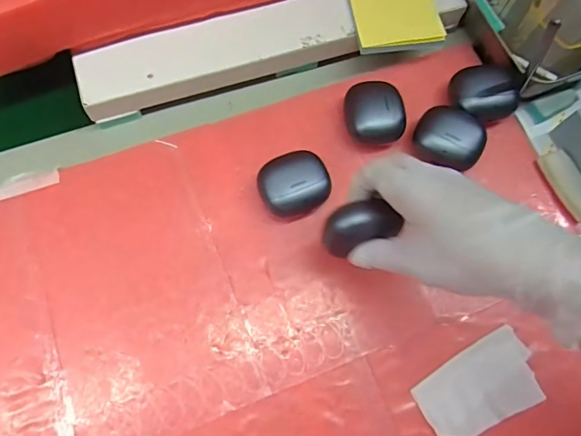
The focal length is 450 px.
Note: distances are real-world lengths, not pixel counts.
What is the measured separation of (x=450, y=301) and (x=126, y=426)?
269 millimetres

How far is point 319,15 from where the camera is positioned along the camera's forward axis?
415mm

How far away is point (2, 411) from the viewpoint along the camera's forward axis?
0.321m

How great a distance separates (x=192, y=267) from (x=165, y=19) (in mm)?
212

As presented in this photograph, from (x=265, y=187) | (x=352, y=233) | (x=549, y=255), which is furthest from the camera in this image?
(x=265, y=187)

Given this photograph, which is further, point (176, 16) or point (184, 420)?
point (176, 16)

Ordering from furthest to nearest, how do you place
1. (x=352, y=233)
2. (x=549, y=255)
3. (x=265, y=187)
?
1. (x=265, y=187)
2. (x=352, y=233)
3. (x=549, y=255)

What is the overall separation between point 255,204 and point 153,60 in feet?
0.509

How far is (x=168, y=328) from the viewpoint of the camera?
0.348m

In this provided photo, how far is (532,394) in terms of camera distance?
353 millimetres

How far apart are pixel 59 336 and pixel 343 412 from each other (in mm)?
225

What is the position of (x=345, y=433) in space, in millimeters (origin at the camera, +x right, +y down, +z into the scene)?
(40, 159, 335)

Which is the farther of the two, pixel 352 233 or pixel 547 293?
pixel 352 233

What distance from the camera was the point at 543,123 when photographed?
43.9cm

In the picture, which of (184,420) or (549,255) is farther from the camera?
(184,420)

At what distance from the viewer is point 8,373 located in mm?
331

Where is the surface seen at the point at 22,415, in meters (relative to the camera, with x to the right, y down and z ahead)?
(-0.197, 0.145, 0.321)

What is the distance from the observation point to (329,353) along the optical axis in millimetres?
353

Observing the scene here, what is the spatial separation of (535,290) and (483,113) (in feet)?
0.707

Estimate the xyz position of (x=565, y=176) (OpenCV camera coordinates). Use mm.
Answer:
(242, -37, 412)

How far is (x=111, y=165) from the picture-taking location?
38.8cm

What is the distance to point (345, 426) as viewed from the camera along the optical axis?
1.105 ft

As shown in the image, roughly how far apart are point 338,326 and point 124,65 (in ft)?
0.943
